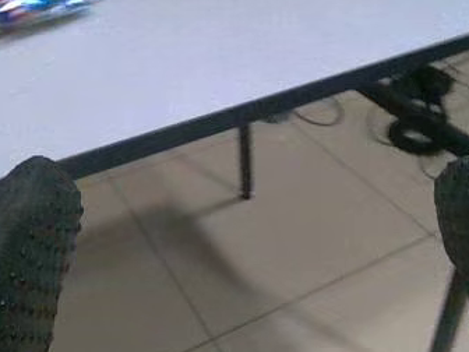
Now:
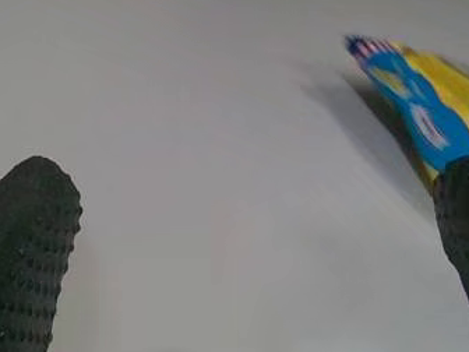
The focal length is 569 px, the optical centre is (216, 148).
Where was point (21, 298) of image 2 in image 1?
on the gripper
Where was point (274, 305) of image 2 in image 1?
out of view
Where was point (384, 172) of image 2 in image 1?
out of view
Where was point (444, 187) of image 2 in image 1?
on the gripper
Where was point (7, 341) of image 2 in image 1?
on the gripper
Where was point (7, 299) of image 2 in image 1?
on the gripper
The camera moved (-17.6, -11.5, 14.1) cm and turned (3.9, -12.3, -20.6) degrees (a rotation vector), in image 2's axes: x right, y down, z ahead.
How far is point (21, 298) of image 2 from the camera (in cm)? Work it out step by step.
Same point in image 1: it moves with the camera, so can't triangulate
Estimated depth ≈ 7.4 cm
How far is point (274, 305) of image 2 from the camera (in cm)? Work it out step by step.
Same point in image 1: out of view, so can't triangulate
Estimated depth ≈ 22.1 cm
